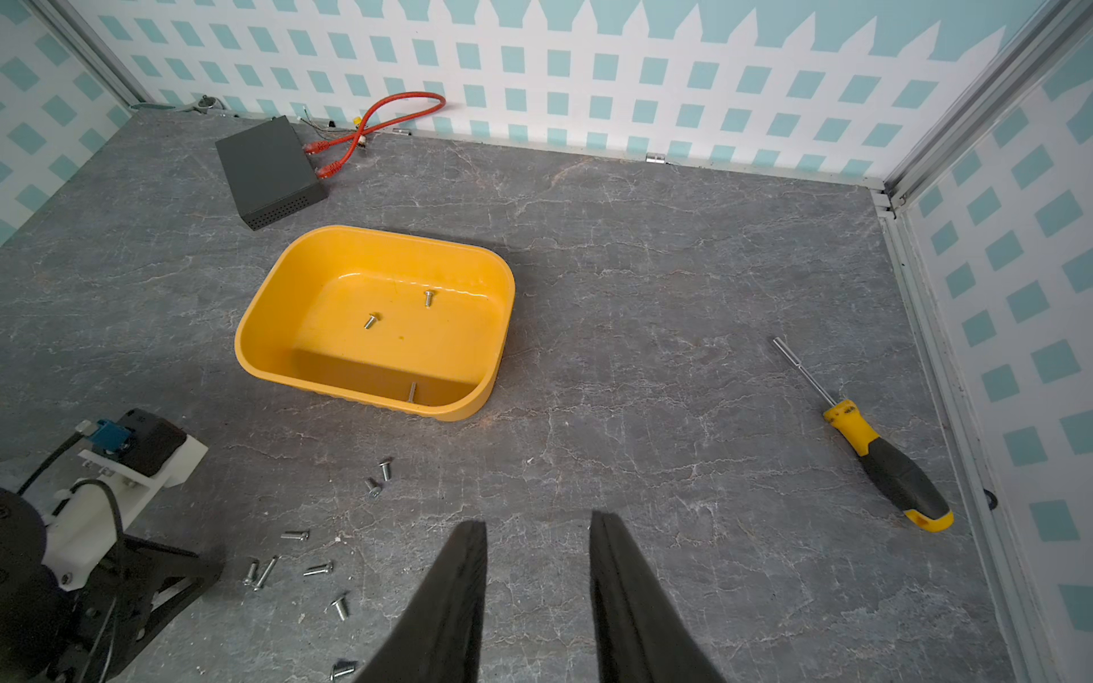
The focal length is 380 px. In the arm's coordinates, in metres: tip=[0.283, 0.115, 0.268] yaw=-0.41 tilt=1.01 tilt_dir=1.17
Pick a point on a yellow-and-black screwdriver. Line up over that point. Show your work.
Yellow-and-black screwdriver: pixel (901, 480)
Where the gripper would land: (546, 570)
Offset right in the picture ≈ 0.298 m
Offset up in the picture ≈ 0.063 m
Picture right, in the arm's axes = (cos(yaw), sin(yaw)) = (cos(-0.41), sin(-0.41)) = (0.917, -0.399)
Picture up, in the arm's axes = (-sin(yaw), cos(yaw)) = (0.399, 0.917)
Move = offset right × picture right + offset up × picture up = 0.298 × (0.917, -0.399) + 0.063 × (0.399, 0.917) = (0.298, -0.061) m
Goal = tip + move = (0.283, 0.115) + (0.298, -0.061) = (0.581, 0.054) m
Distance to move = √(0.298² + (-0.061)²) = 0.304 m
Lined up to begin with (within 0.02 m)? 0.304 ≥ 0.02, so no
